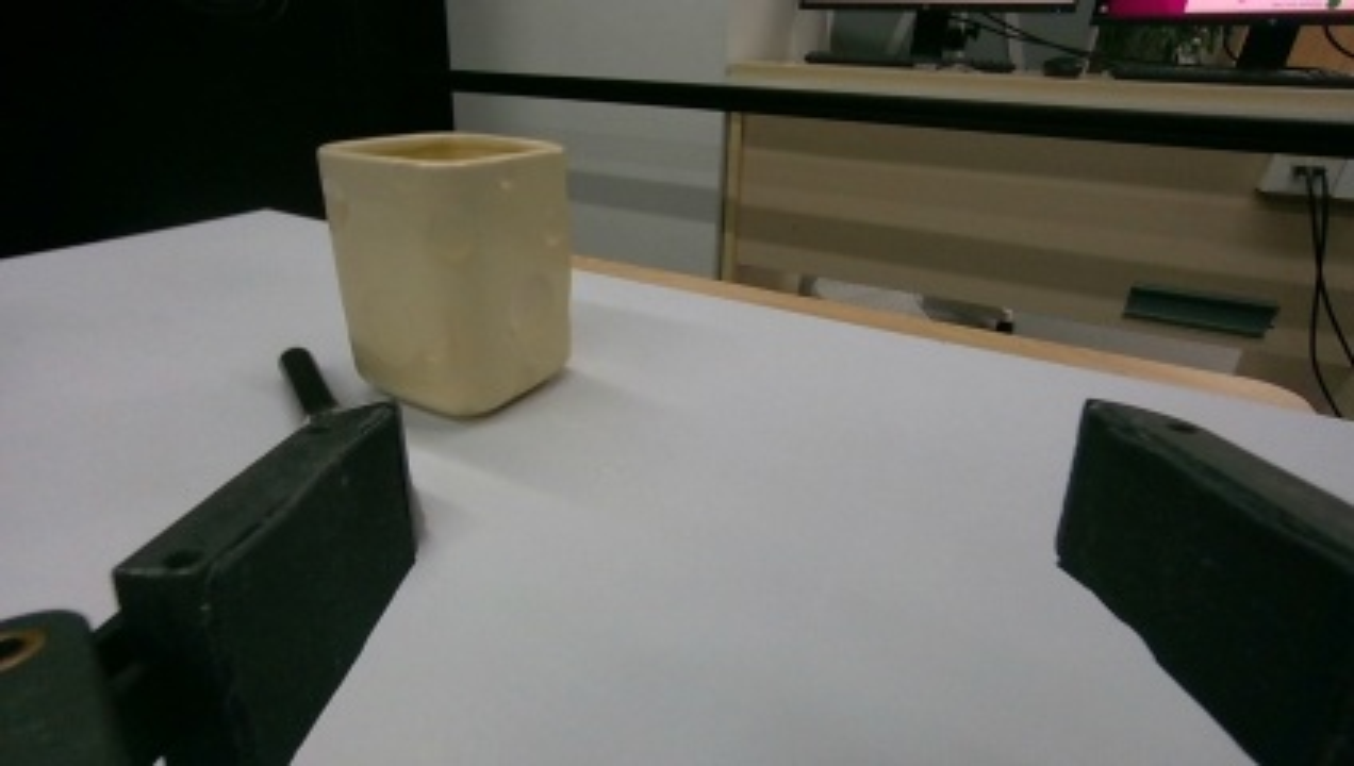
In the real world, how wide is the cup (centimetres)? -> 9.8 cm
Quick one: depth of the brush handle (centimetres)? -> 30.5 cm
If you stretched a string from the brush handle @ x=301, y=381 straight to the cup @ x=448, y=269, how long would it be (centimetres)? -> 9.7 cm
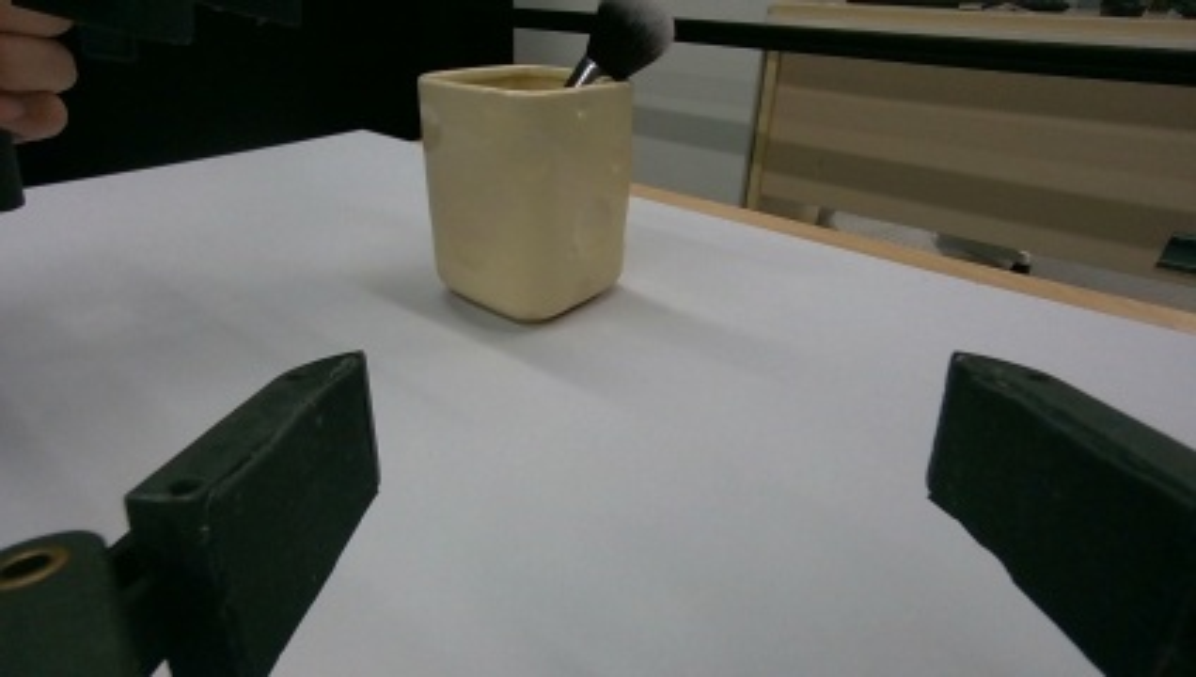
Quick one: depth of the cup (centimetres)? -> 26.3 cm
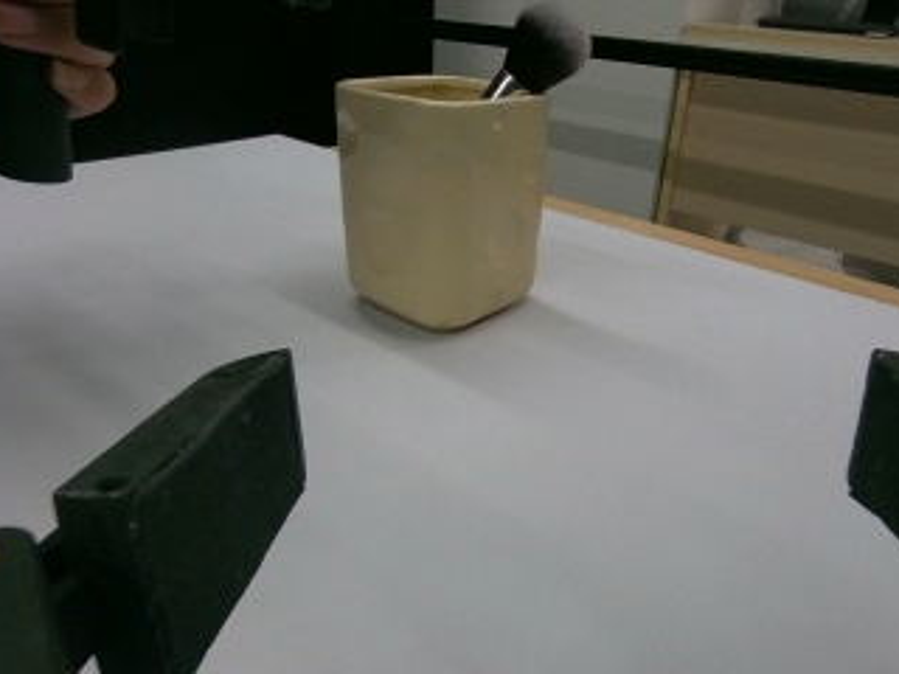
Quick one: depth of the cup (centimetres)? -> 26.2 cm
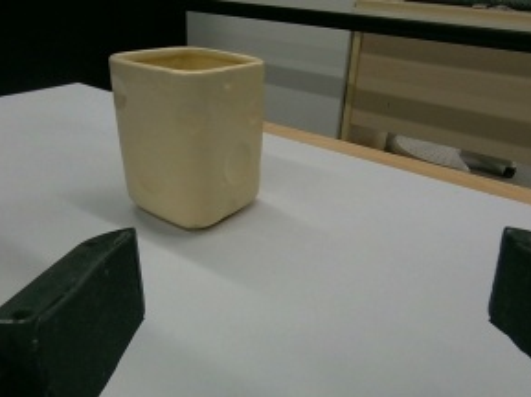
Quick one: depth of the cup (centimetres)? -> 23.8 cm
